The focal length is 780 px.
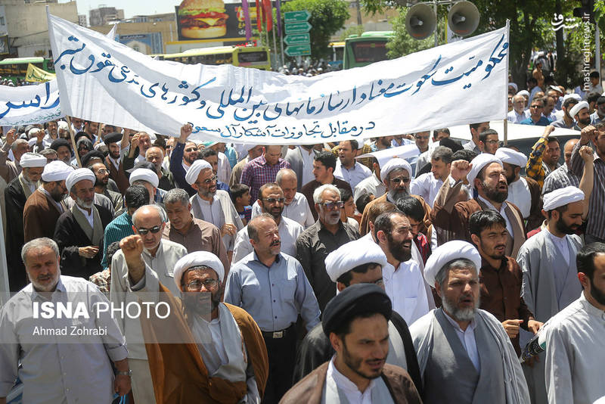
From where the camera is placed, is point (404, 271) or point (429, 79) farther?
point (429, 79)

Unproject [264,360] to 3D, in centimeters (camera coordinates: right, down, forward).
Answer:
(-21, 88, 432)

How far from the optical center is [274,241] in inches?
204

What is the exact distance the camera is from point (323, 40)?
7531cm

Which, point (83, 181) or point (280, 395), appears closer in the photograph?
point (280, 395)

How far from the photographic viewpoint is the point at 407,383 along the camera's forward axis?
316 cm

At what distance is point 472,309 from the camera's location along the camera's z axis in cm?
372

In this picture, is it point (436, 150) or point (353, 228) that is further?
point (436, 150)

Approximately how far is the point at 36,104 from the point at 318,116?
4740 mm

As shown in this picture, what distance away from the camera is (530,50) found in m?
21.9

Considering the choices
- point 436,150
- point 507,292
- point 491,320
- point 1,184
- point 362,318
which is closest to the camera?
point 362,318

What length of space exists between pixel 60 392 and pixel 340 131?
13.3 ft

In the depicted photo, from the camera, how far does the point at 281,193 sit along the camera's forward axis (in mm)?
6336

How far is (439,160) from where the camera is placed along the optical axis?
750 centimetres

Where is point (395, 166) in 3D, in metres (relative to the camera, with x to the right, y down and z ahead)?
(0.80, -0.30, 6.75)

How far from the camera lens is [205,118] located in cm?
775

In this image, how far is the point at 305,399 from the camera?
297 cm

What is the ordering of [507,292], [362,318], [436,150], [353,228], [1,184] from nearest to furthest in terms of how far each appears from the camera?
1. [362,318]
2. [507,292]
3. [353,228]
4. [436,150]
5. [1,184]

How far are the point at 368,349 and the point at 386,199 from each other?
12.3ft

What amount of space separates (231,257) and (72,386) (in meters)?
2.59

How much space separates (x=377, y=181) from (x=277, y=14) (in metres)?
56.9

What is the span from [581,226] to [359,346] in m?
3.43

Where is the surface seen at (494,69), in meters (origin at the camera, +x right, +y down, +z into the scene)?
(1.86, -1.28, 7.54)
